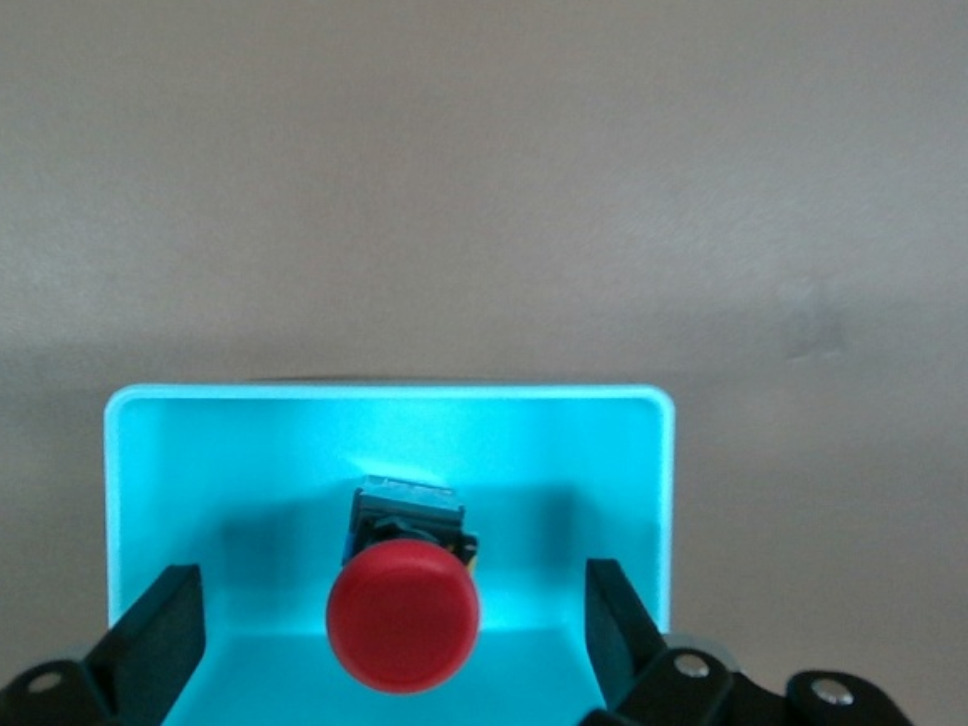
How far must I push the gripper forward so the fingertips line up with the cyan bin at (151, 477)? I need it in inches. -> 0.6 in or so.
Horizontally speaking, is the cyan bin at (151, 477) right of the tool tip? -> no
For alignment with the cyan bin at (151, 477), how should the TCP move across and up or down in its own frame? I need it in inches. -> It's 2.7 in left and 0.8 in up.
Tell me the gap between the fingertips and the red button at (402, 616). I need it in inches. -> About 0.4 in.
